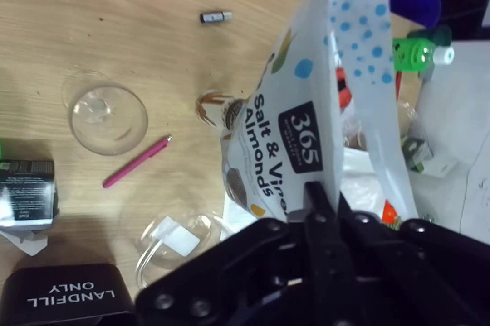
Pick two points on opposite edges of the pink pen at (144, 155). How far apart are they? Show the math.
Actual size: about 14.0 cm
Endpoints: (102, 185), (171, 137)
Apparent size = sqrt((171 - 102)^2 + (185 - 137)^2) = 84 px
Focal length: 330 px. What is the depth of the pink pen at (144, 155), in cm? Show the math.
Depth = focal length * actual size / apparent size = 330 * 14.0 / 84 = 55.0 cm
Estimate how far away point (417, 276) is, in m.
0.09
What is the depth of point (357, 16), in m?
0.13
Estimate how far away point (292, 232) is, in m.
0.12
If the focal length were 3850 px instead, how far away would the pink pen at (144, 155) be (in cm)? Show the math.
Depth = focal length * actual size / apparent size = 3850 * 14.0 / 84 = 641.7 cm
